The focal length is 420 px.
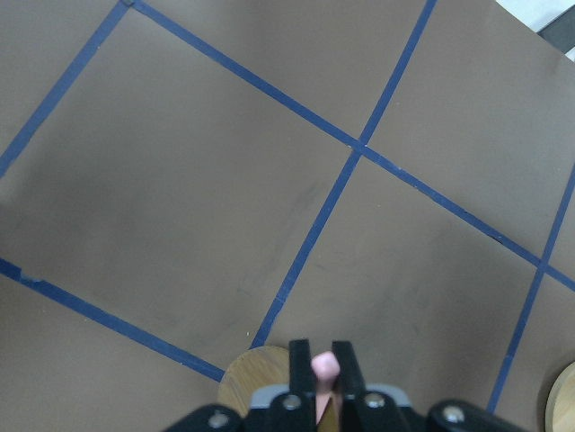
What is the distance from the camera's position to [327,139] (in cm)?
38.7

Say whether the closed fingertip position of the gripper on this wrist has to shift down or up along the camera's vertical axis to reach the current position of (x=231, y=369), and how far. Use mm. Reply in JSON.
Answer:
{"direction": "down", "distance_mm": 67}

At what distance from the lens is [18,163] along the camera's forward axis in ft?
1.045

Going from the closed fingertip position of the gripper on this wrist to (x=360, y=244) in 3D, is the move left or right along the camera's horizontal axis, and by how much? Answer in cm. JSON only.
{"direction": "right", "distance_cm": 5.4}

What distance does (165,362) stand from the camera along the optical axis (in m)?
0.330

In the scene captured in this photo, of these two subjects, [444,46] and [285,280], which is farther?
[444,46]

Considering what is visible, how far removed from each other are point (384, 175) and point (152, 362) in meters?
0.260

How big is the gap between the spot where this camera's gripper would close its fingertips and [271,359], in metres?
0.197

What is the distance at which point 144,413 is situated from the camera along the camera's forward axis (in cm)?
32.2

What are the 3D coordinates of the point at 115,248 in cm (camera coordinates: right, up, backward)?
(-13.7, -2.6, -33.0)

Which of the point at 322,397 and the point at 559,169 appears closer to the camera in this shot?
the point at 322,397

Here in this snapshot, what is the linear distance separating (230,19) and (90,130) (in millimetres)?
158

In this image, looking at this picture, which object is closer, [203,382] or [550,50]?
[203,382]

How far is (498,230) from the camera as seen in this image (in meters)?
0.424

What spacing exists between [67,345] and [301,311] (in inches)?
7.26

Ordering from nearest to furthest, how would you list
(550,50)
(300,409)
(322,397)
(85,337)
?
(300,409), (322,397), (85,337), (550,50)

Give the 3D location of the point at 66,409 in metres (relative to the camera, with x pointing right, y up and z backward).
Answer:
(-0.165, -0.143, -0.309)

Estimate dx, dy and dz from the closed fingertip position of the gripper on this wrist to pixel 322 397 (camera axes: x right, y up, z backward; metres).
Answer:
(-0.001, -0.002, 0.021)

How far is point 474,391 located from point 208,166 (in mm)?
326

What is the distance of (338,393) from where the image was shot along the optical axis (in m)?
0.130

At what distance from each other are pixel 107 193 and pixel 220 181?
90 millimetres

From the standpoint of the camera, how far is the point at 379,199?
1.292 feet

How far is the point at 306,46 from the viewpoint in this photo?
392 millimetres

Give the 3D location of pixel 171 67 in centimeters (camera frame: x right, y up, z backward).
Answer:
(-10.1, 12.7, -35.7)

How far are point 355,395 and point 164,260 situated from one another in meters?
0.252

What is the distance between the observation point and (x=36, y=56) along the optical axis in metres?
0.330

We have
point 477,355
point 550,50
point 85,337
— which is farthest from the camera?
point 550,50
